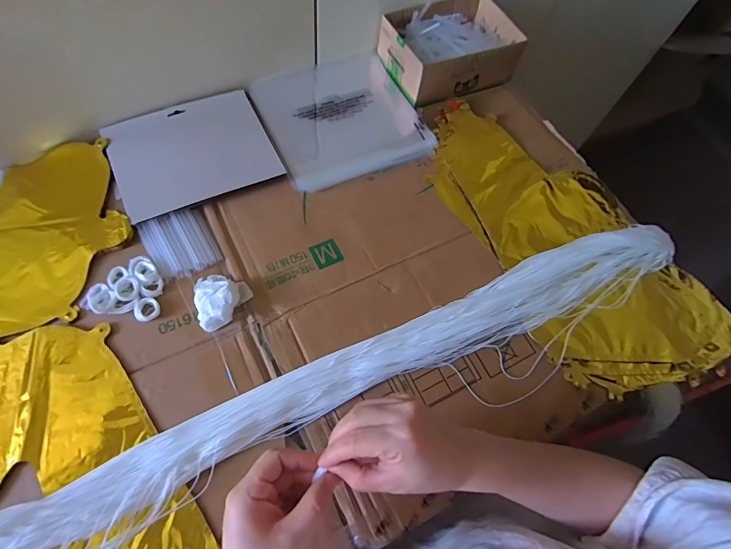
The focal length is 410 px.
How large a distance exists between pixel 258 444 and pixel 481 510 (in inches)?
10.00

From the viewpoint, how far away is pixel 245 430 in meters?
0.394

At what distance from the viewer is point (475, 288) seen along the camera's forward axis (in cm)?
50.5

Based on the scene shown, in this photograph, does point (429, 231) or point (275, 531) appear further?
point (429, 231)

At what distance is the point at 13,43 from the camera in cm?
52.9

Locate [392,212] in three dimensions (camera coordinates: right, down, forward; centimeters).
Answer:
(3.5, -8.1, 54.2)

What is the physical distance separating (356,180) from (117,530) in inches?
17.73

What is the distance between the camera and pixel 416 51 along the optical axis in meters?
0.592

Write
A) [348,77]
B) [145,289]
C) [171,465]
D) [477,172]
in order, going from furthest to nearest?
[348,77]
[477,172]
[145,289]
[171,465]

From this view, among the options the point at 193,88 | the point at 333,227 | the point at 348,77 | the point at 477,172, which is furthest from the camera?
the point at 348,77

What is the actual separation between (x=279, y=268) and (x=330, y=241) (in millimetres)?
71

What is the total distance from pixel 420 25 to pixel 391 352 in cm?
50.5

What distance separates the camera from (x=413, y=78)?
601 mm

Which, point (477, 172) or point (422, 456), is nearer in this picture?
point (422, 456)

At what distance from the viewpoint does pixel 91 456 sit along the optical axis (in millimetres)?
382

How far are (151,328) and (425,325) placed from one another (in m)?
0.298

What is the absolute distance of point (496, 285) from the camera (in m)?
0.499

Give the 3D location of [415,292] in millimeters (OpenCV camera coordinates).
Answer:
(60, 21, 496)

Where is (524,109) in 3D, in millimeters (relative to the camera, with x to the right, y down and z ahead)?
(243, -253, 639)

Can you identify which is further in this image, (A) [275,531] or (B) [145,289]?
(B) [145,289]

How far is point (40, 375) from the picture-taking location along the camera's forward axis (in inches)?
15.96

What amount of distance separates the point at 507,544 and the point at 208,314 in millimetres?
348

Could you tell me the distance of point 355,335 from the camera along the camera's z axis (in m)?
0.467
